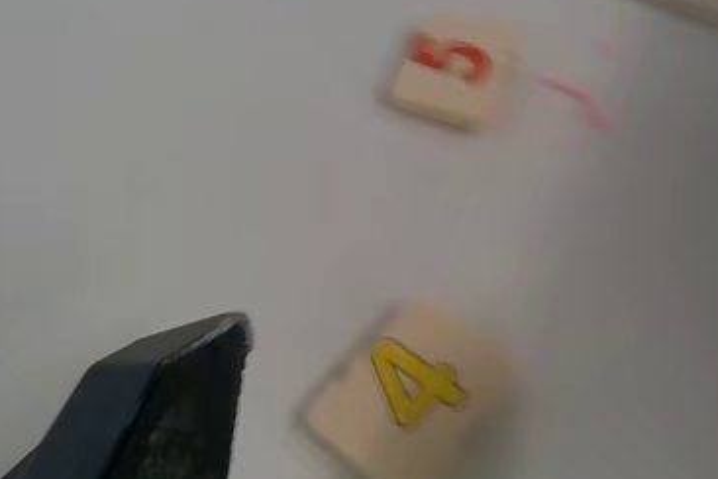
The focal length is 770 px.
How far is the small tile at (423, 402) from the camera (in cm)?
14.7
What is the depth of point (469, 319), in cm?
15.8
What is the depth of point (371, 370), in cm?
14.6
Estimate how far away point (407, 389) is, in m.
0.144
